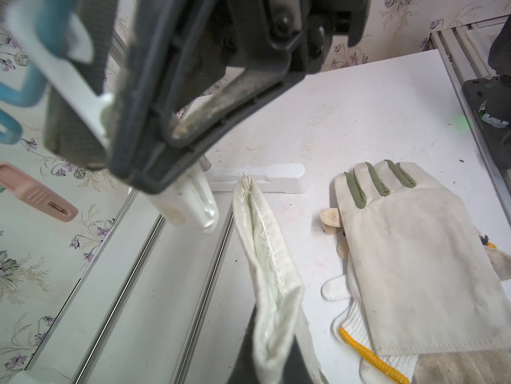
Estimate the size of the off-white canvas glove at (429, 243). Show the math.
Actual size ≈ 23.1 cm
Edges: (409, 163), (456, 351)
Size in pixels = √((456 − 409)² + (351 − 163)²) = 194 px
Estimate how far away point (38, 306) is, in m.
0.410
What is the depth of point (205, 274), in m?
0.364
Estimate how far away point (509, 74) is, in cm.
29.7
